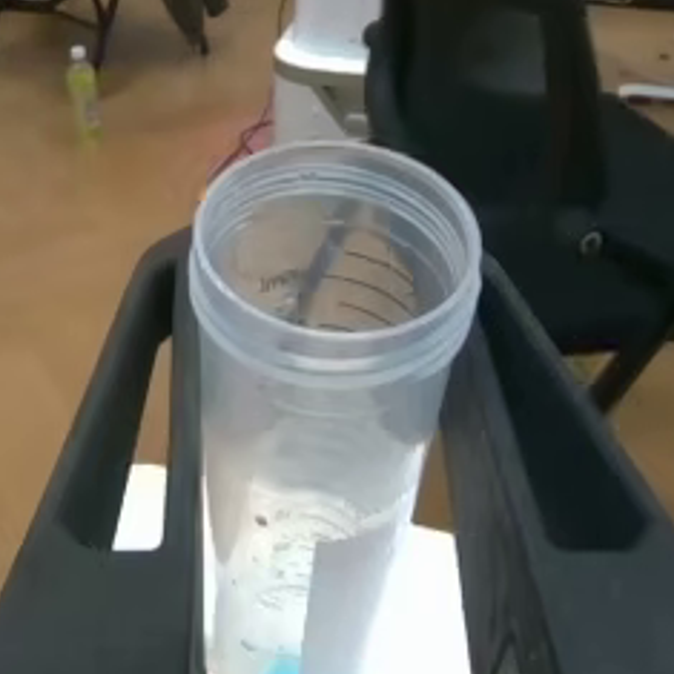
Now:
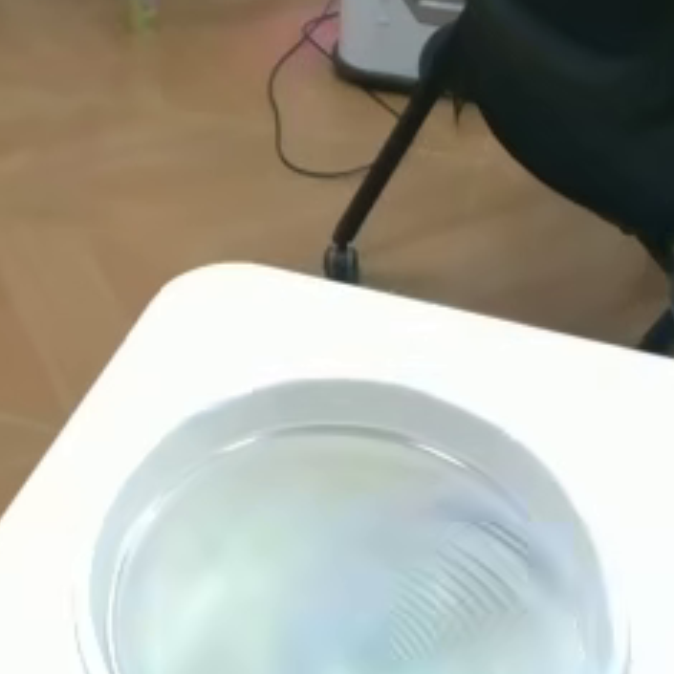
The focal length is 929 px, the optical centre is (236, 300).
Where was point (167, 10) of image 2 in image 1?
[110, 120]
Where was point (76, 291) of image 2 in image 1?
[27, 404]
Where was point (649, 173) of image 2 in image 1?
[538, 303]
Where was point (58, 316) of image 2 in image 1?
[11, 430]
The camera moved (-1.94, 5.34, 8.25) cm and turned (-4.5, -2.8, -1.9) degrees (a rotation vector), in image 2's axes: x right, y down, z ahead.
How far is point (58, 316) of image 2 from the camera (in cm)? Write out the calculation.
In image 1: (11, 430)
Lens distortion: small
Without the rotation = (11, 430) rotated by (4.5, 2.8, 1.9) degrees = (57, 349)
Disparity in y = 349 - 316 = 33 px
Pixels from centre = 349 - 300 = 49 px
Depth = (focal length * move down - pixels from centre * move ahead) / disparity = (929 * 5.34 - 49 * 8.25) / 33 = (4960.86 - 404.25) / 33 = 4556.61 / 33 = 138.1 cm
